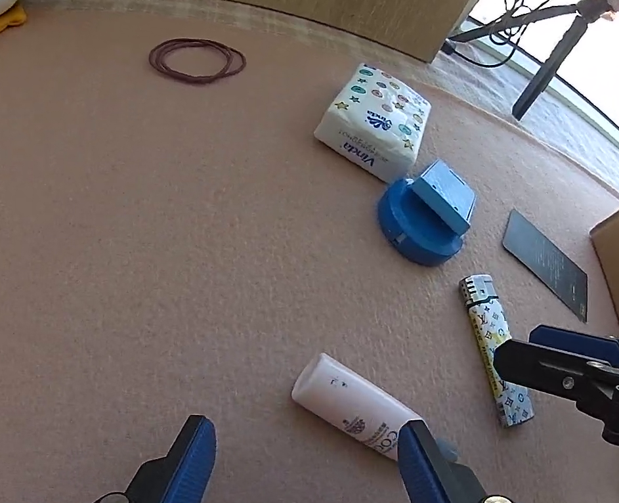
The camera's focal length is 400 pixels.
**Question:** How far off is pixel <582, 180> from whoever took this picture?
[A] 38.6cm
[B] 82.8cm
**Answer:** [A]

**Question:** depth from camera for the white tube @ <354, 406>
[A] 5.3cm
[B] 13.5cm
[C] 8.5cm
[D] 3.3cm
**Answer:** [B]

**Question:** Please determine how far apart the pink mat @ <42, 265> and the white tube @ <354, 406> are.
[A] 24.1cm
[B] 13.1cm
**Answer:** [B]

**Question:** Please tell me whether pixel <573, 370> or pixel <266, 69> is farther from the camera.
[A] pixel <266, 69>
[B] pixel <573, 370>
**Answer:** [A]

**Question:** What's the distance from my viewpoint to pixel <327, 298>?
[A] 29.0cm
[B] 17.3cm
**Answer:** [B]

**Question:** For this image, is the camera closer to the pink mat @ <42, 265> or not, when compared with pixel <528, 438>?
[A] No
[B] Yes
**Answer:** [B]

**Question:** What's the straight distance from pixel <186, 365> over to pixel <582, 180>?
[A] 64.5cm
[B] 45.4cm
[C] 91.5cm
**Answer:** [B]

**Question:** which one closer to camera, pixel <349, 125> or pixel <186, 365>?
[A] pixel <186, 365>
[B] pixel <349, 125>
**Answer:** [A]

